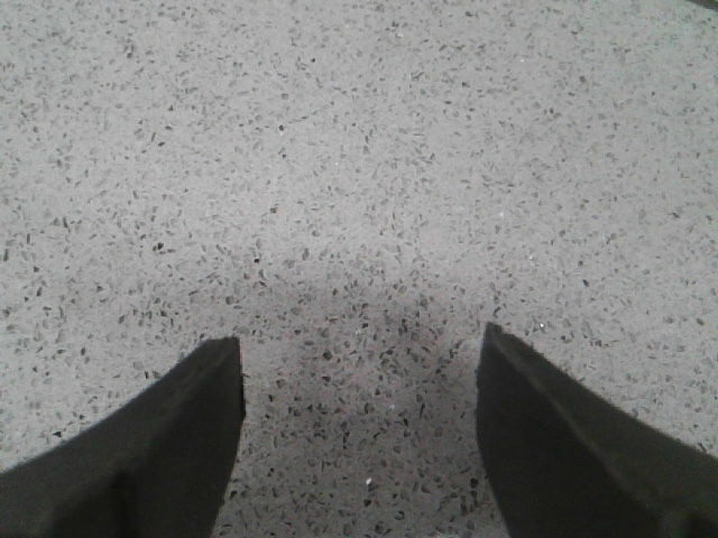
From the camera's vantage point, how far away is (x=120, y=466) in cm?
6.7

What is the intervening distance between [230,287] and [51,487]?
122 mm

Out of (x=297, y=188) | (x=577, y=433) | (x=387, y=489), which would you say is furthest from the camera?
(x=297, y=188)

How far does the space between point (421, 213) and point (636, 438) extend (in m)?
0.13

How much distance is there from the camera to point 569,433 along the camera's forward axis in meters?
0.08

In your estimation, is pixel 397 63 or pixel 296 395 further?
pixel 397 63

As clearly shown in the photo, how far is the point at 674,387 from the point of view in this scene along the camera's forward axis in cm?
18.5

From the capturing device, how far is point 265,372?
17.6 cm

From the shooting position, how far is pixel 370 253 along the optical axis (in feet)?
0.63

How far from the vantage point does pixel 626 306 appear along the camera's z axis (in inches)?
7.60

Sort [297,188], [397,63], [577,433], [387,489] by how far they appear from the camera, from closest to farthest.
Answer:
[577,433]
[387,489]
[297,188]
[397,63]

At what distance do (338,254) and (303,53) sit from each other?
0.08 meters

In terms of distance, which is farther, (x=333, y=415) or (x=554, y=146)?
(x=554, y=146)

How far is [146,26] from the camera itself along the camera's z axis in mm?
215

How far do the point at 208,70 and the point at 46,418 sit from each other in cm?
13.2

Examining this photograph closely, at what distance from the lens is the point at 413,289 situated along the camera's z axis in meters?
0.19

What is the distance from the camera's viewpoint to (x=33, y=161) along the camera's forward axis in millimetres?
194

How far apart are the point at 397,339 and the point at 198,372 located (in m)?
0.10

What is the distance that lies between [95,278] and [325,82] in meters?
0.11

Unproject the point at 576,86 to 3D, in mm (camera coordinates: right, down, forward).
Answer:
(86, -63, 221)

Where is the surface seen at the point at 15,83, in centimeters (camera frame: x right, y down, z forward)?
(-12.6, -5.9, 20.3)

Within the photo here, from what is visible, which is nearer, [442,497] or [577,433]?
[577,433]

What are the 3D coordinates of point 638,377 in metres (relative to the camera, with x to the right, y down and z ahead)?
(0.093, 0.044, 0.185)
